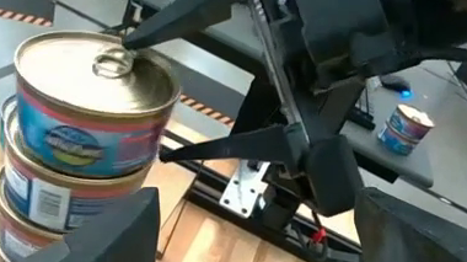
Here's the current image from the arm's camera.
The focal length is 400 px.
The tuna can @ <98, 89> has a width of 7.4 cm.
Taking depth into account, the tin @ <57, 198> and the tuna can @ <98, 89> are 6.1 cm apart.
